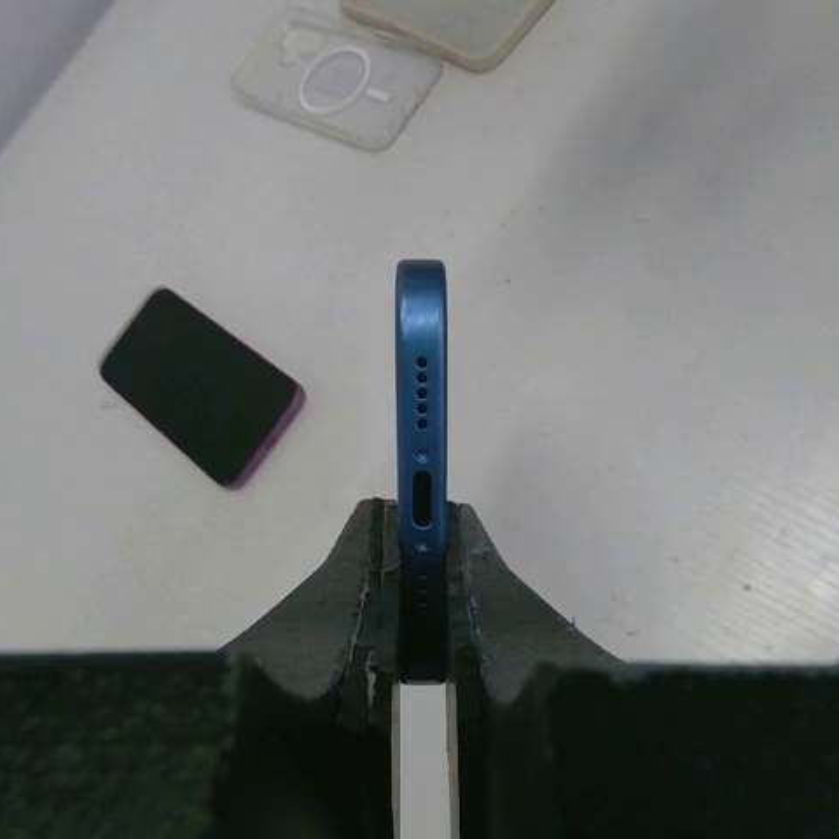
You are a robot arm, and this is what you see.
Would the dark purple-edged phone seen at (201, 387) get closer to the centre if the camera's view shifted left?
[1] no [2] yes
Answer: 2
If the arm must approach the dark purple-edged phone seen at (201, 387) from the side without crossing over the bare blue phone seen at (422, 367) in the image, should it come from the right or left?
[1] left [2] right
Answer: 1
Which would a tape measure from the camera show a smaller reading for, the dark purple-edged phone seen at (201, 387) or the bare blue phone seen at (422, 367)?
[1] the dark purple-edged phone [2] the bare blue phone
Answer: 2
